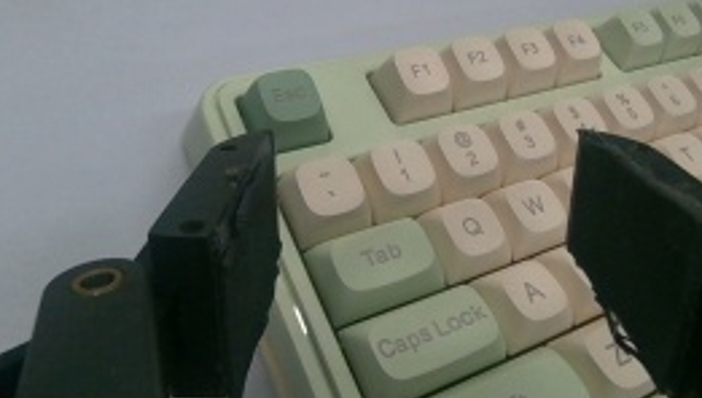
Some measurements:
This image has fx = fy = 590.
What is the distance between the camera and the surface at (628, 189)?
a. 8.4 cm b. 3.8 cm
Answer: a
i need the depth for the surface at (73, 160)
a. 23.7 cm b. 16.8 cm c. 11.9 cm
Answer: b
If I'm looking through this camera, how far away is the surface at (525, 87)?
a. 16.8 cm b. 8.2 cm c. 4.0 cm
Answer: a
